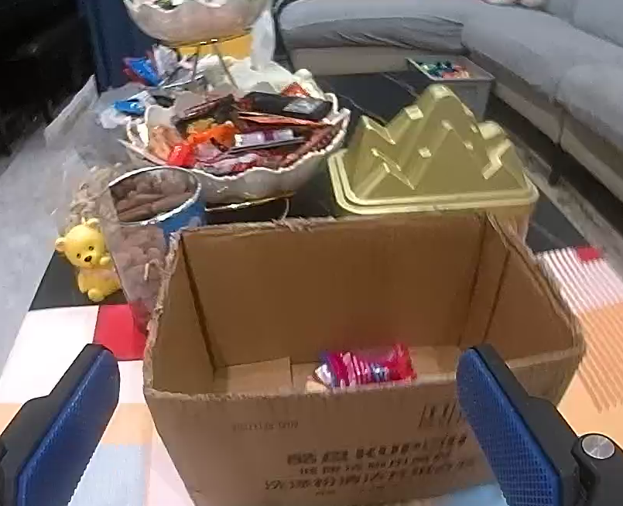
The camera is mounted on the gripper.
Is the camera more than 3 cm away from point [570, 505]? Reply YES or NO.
YES
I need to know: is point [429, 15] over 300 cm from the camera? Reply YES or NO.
NO
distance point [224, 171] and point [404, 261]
25.4 cm
